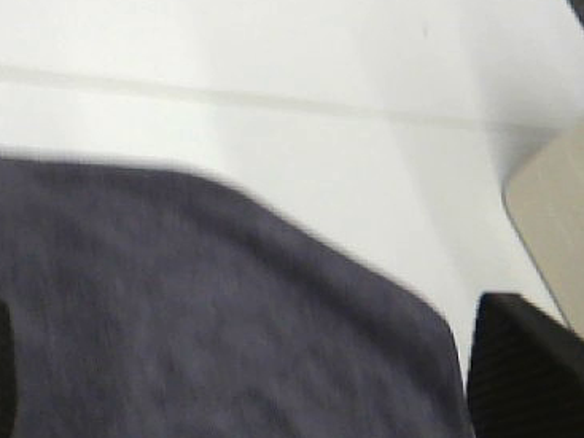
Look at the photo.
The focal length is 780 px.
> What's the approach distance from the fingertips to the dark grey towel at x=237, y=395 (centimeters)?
~22.8 cm
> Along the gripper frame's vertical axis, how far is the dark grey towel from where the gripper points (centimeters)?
18.9 cm down
